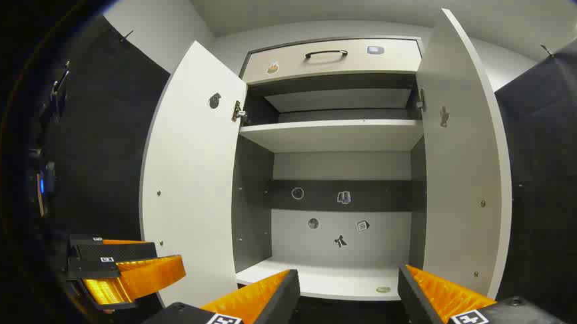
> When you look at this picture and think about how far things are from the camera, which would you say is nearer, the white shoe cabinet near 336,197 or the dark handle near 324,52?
The dark handle.
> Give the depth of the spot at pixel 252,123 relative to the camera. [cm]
65.6 cm.
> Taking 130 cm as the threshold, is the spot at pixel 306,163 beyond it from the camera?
No.
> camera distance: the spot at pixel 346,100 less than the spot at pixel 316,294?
No.
